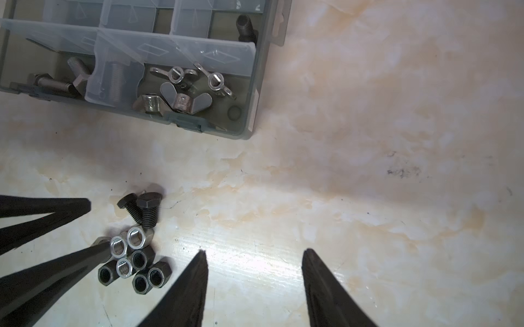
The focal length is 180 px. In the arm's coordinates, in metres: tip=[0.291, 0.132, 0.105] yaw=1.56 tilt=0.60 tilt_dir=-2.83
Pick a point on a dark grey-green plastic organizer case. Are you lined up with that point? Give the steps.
Dark grey-green plastic organizer case: pixel (140, 34)
Where the gripper would land if it went straight down: (272, 218)
Gap right in the image ≈ -0.103 m
Gap up in the image ≈ 0.152 m
Image right, in the arm's axes = (cos(yaw), sin(yaw)) = (cos(1.56), sin(1.56)) = (0.011, 1.000)
Image up, in the arm's axes = (-sin(yaw), cos(yaw)) = (-1.000, 0.011)
Move = gap right × image right + gap up × image up = -0.103 × (0.011, 1.000) + 0.152 × (-1.000, 0.011) = (-0.153, -0.101) m
Target = tip + move = (0.291, 0.132) + (-0.153, -0.101) = (0.138, 0.031) m
Distance to move = √((-0.153)² + (-0.101)²) = 0.183 m
Lined up (within 0.02 m)? 0.183 ≥ 0.02, so no
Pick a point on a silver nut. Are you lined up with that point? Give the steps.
Silver nut: pixel (139, 234)
Where the gripper would land if it went straight down: (272, 218)
Gap right in the image ≈ -0.154 m
Gap up in the image ≈ -0.024 m
Image right, in the arm's axes = (cos(yaw), sin(yaw)) = (cos(1.56), sin(1.56)) = (0.011, 1.000)
Image up, in the arm's axes = (-sin(yaw), cos(yaw)) = (-1.000, 0.011)
Move = gap right × image right + gap up × image up = -0.154 × (0.011, 1.000) + (-0.024) × (-1.000, 0.011) = (0.022, -0.154) m
Target = tip + move = (0.291, 0.132) + (0.022, -0.154) = (0.313, -0.022) m
Distance to move = √(0.022² + (-0.154)²) = 0.156 m
Lined up (within 0.02 m)? 0.156 ≥ 0.02, so no
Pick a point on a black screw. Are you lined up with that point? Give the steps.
Black screw: pixel (128, 202)
Where the gripper would land if it went straight down: (272, 218)
Gap right in the image ≈ -0.158 m
Gap up in the image ≈ 0.012 m
Image right, in the arm's axes = (cos(yaw), sin(yaw)) = (cos(1.56), sin(1.56)) = (0.011, 1.000)
Image up, in the arm's axes = (-sin(yaw), cos(yaw)) = (-1.000, 0.011)
Move = gap right × image right + gap up × image up = -0.158 × (0.011, 1.000) + 0.012 × (-1.000, 0.011) = (-0.014, -0.158) m
Target = tip + move = (0.291, 0.132) + (-0.014, -0.158) = (0.277, -0.026) m
Distance to move = √((-0.014)² + (-0.158)²) = 0.159 m
Lined up (within 0.02 m)? 0.159 ≥ 0.02, so no
